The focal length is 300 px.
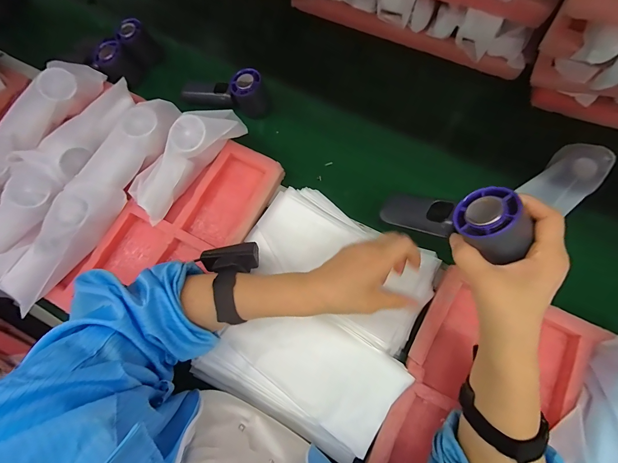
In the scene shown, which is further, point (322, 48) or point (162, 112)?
point (322, 48)

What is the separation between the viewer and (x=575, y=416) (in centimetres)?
35.5

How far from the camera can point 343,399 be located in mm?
367

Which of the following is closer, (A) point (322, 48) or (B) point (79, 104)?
(B) point (79, 104)

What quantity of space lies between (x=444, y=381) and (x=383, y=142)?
0.546 metres

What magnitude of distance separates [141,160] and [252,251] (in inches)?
9.35

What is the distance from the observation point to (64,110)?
469mm

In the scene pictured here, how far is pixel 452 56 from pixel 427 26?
67 millimetres

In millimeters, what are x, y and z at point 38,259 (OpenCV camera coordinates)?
(-368, 38, 396)

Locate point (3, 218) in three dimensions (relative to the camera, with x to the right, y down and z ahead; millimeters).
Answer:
(-422, -18, 401)

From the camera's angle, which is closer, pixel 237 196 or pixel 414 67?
pixel 237 196

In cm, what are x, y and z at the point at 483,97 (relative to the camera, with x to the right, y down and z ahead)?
(36.3, -28.0, 64.9)

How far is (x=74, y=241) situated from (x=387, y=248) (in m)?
0.410

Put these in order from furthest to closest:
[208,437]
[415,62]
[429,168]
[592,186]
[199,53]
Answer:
[199,53] > [429,168] > [415,62] > [592,186] > [208,437]

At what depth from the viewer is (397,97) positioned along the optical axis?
27.70 inches

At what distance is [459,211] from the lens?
28.5 centimetres

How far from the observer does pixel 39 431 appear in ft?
0.571

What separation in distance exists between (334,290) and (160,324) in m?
0.185

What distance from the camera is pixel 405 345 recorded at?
16.44 inches

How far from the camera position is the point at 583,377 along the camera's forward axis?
1.227ft

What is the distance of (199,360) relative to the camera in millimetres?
401

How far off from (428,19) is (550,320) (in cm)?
50.8

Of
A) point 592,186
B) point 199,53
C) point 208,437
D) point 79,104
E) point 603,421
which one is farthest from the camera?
point 199,53
